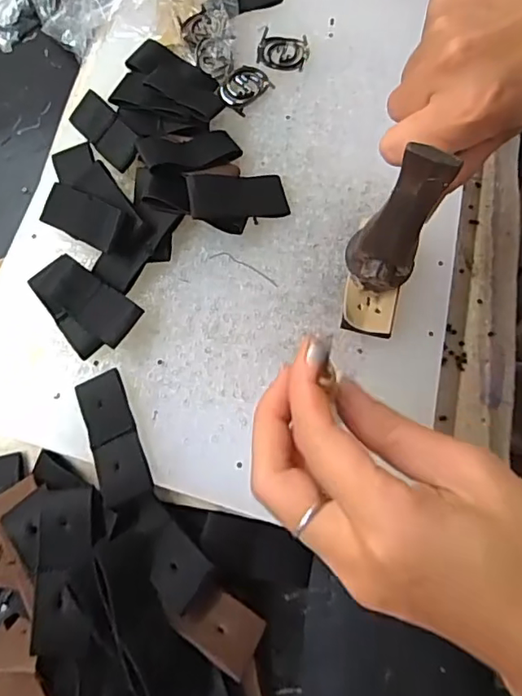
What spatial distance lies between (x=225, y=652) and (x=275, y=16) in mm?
367

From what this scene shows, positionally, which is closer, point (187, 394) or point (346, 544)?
point (346, 544)

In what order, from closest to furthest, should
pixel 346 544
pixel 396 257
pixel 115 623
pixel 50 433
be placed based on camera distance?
pixel 346 544
pixel 396 257
pixel 115 623
pixel 50 433

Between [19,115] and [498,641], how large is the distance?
1.389 feet

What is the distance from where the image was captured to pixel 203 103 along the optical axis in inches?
11.91

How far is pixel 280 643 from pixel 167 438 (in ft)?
0.385

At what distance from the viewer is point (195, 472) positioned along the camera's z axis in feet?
0.985

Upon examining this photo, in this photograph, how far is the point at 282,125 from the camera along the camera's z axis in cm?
32.7

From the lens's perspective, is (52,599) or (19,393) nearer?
(52,599)

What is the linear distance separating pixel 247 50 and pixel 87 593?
0.321 meters

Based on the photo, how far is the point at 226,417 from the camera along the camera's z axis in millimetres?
302

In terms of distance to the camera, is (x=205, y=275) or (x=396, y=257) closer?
(x=396, y=257)

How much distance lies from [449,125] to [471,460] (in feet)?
0.416

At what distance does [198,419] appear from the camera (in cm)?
30.3

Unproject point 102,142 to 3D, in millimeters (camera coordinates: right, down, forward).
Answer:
(-102, -132, 322)

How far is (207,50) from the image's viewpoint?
1.089 ft

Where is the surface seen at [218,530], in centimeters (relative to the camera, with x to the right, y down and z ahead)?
(-2.2, 8.4, 30.4)

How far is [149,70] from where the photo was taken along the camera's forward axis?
316 mm

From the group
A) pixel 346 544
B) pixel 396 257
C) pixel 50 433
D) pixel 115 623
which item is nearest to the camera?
pixel 346 544

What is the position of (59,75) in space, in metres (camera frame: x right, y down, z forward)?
(-0.165, -0.222, 0.395)

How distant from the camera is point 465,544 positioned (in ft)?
0.622

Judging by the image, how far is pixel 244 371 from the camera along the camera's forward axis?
30.5 centimetres

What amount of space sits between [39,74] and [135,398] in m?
0.287
